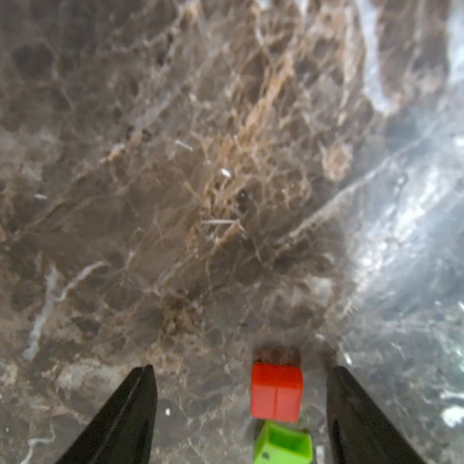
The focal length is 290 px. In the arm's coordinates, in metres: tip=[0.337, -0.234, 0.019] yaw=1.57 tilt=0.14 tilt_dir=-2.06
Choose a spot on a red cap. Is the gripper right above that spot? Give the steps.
Red cap: pixel (276, 391)
Spot straight below the gripper: (241, 361)
Gap right in the image ≈ 0.012 m
Gap up in the image ≈ -0.001 m
Image right, in the arm's axes = (cos(yaw), sin(yaw)) = (cos(1.57), sin(1.57)) = (0.001, 1.000)
Image up, in the arm's axes = (-sin(yaw), cos(yaw)) = (-1.000, 0.001)
Move = gap right * image right + gap up * image up = 0.012 * (0.001, 1.000) + (-0.001) * (-1.000, 0.001) = (0.001, 0.012) m
Goal = tip + move = (0.337, -0.234) + (0.001, 0.012) = (0.338, -0.222) m
Distance to move = sqrt(0.001^2 + 0.012^2) = 0.012 m
Lined up (within 0.02 m)? 0.012 < 0.02, so yes
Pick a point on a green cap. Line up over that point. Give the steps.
Green cap: pixel (283, 449)
Spot straight below the gripper: (241, 361)
Gap right in the image ≈ 0.016 m
Gap up in the image ≈ -0.031 m
Image right, in the arm's axes = (cos(yaw), sin(yaw)) = (cos(1.57), sin(1.57)) = (0.001, 1.000)
Image up, in the arm's axes = (-sin(yaw), cos(yaw)) = (-1.000, 0.001)
Move = gap right * image right + gap up * image up = 0.016 * (0.001, 1.000) + (-0.031) * (-1.000, 0.001) = (0.031, 0.016) m
Goal = tip + move = (0.337, -0.234) + (0.031, 0.016) = (0.368, -0.218) m
Distance to move = sqrt(0.031^2 + 0.016^2) = 0.035 m
Already lined up (within 0.02 m)? 0.035 >= 0.02, so no
